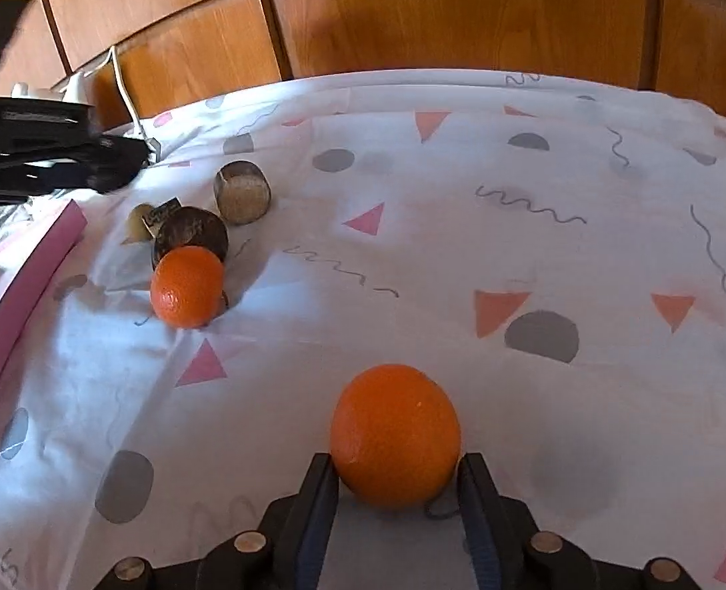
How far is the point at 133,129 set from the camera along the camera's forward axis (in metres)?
0.489

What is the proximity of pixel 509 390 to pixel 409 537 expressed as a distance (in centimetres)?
6.2

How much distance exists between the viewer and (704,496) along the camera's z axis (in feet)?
0.275

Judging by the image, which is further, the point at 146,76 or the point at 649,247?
the point at 146,76

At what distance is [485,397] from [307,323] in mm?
83

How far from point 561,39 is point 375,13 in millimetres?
184

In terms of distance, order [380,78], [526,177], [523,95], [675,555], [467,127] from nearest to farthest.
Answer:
[675,555] → [526,177] → [467,127] → [523,95] → [380,78]

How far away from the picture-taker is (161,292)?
6.87 inches

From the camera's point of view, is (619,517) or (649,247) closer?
(619,517)

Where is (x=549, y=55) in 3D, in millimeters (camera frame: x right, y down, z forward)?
(175, -247, 325)

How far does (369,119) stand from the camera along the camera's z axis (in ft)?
0.964

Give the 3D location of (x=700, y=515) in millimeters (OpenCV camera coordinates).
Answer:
(104, 64, 80)

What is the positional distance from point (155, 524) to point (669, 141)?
17.05 inches

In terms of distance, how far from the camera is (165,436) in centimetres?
14.6

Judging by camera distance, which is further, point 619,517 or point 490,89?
point 490,89

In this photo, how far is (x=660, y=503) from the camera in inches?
3.50

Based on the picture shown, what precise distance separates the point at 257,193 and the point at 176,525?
19.3cm

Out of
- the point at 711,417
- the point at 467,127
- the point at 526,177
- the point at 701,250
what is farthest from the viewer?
the point at 467,127

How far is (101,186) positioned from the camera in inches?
8.64

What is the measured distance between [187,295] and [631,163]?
0.923 ft

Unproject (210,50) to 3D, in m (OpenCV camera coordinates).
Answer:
(-0.190, -0.306, 0.414)

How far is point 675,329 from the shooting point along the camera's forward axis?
0.136 m

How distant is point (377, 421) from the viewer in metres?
0.102
